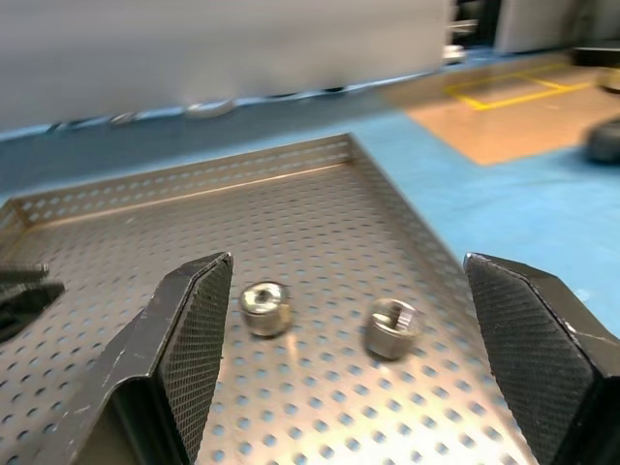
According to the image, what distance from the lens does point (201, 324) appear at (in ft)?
0.26

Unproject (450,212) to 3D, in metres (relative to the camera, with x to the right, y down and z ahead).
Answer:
(0.146, -0.024, 0.381)

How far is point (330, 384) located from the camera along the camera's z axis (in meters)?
0.25

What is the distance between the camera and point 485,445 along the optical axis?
20.3 cm

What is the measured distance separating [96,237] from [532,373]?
0.44 metres

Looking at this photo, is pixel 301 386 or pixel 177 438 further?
pixel 301 386

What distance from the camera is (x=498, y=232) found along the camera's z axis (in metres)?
0.35

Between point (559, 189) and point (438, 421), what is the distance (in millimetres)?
300

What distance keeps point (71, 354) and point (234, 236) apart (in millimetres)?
172

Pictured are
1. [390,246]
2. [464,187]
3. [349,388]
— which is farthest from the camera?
[464,187]

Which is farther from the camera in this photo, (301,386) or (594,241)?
(594,241)

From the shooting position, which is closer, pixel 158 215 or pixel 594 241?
pixel 594 241

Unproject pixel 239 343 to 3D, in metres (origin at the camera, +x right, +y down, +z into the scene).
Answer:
(-0.047, 0.079, 0.282)

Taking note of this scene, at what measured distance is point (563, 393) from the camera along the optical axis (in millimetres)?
66

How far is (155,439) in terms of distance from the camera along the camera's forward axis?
63mm

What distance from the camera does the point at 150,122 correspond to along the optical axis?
2.339 ft

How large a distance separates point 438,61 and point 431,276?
2.012 ft

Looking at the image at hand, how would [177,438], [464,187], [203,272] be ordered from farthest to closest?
1. [464,187]
2. [203,272]
3. [177,438]

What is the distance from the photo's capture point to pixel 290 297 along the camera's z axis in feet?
1.03

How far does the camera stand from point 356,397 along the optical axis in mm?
236

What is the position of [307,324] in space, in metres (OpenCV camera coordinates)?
(0.002, 0.066, 0.289)

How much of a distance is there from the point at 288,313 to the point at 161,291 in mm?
209

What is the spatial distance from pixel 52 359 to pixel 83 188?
230 mm
